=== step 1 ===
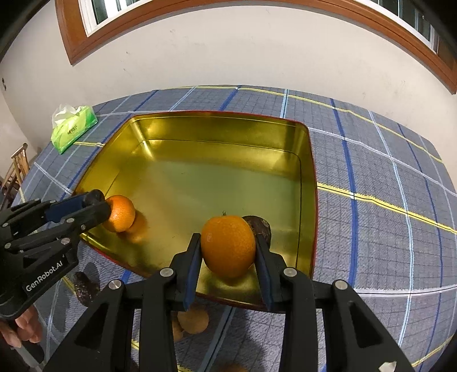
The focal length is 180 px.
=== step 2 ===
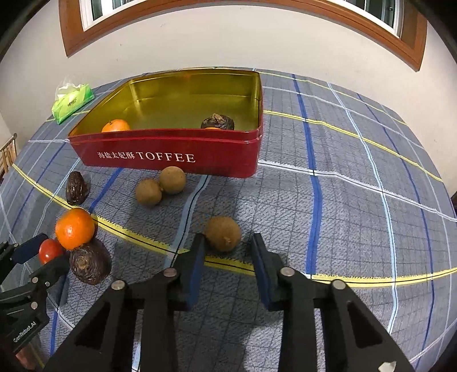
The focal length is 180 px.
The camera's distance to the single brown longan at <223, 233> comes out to 11.4 cm.
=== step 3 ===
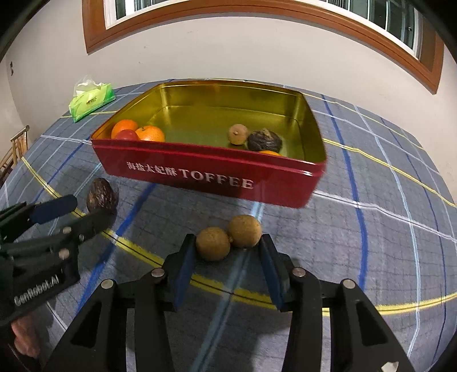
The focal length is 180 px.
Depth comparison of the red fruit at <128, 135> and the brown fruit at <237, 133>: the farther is the brown fruit.
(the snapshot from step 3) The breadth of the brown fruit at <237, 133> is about 2.3 cm.
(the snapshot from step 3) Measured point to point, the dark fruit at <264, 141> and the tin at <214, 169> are 7.0 cm apart.
